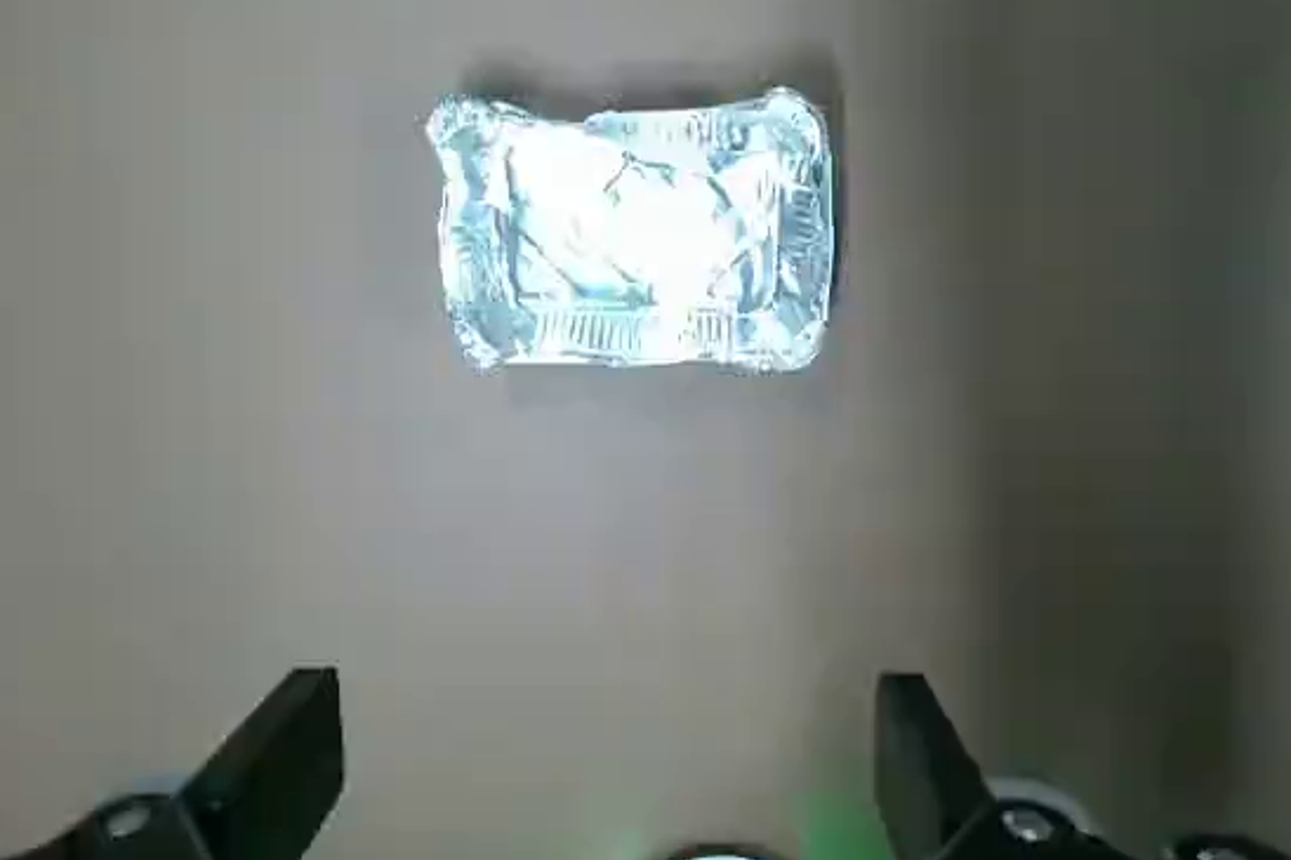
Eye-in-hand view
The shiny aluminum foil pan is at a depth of 0.55 meters.
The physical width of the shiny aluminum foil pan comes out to 0.15 meters.
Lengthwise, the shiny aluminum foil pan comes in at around 0.23 meters.
